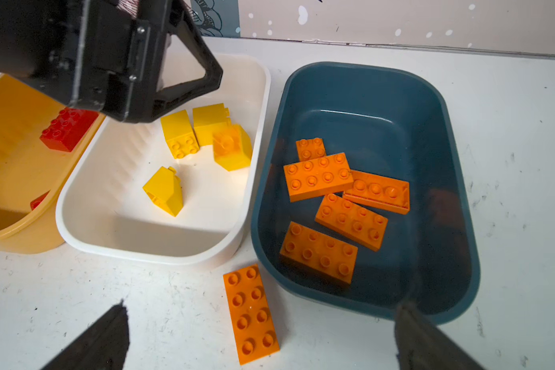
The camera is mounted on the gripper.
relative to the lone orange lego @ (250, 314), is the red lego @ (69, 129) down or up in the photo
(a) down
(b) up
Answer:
(b) up
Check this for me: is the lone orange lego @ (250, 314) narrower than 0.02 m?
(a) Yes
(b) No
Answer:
(b) No
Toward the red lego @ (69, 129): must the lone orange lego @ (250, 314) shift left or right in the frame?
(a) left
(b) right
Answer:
(a) left
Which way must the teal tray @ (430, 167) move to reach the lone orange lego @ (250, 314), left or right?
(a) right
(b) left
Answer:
(b) left
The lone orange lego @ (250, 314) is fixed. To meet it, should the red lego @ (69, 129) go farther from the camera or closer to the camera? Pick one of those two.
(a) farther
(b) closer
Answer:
(b) closer
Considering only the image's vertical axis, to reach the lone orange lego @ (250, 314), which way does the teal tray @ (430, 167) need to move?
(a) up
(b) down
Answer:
(b) down
